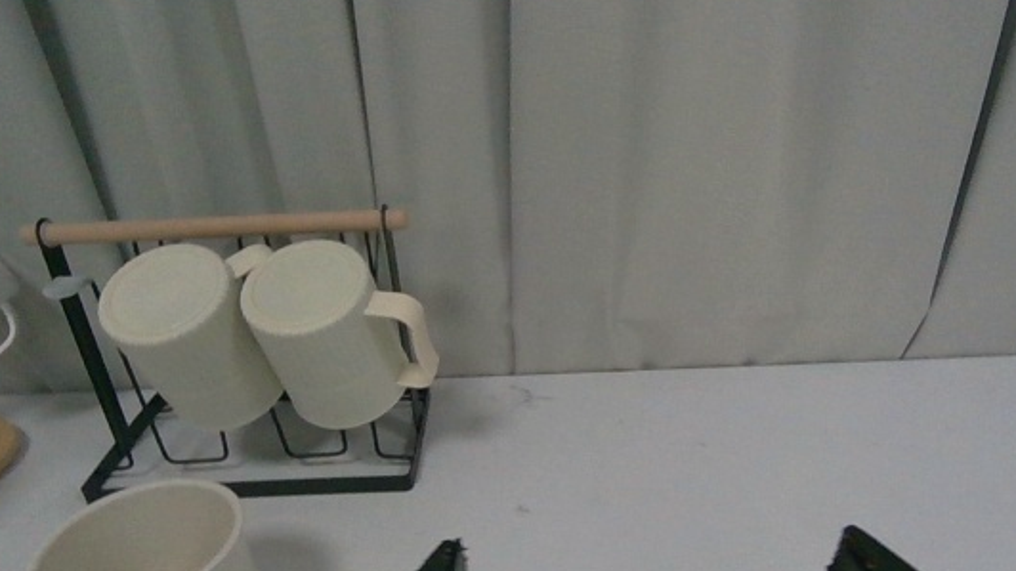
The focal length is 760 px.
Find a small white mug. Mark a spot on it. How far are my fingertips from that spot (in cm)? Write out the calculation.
Where the fingertips would meet: pixel (612, 548), depth ≈ 10.0 cm
Small white mug: pixel (167, 306), depth ≈ 42.7 cm
Forward = object depth - fingertip depth = 42.7 - 10.0 = 32.7 cm
Right of the fingertips ≈ -22.5 cm
Down from the fingertips ≈ -6.3 cm
Straight-line distance = √(forward² + right² + down²) = √(32.7² + (-22.5)² + (-6.3)²) = 40.2 cm
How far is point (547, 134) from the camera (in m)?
0.517
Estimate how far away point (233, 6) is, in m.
0.473
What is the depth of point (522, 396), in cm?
63.0
